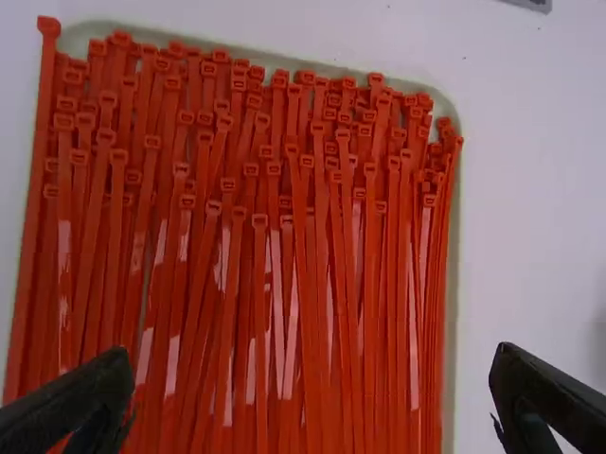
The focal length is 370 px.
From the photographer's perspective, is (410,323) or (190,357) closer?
(190,357)

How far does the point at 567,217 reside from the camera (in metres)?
0.303

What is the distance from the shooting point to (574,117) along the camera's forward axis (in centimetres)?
31.3

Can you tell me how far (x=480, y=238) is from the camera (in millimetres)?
276

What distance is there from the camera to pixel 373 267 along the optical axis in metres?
0.237

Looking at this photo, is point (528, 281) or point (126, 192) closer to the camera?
point (126, 192)

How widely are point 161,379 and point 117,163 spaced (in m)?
0.120

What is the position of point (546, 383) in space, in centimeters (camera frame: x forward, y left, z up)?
(7.3, -4.7, -3.0)

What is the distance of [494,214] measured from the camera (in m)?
0.282

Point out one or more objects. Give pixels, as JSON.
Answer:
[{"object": "cable ties", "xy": [247, 256]}]

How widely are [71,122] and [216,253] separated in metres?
0.102

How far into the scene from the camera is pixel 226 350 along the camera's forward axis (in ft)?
0.686

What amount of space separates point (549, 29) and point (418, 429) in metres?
0.338

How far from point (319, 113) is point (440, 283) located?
0.462 ft

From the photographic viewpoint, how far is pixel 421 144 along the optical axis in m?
0.257

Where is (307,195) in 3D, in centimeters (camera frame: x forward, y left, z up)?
(22.8, 0.2, 2.2)

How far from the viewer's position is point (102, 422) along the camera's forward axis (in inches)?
3.25

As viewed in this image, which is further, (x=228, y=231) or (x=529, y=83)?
(x=529, y=83)
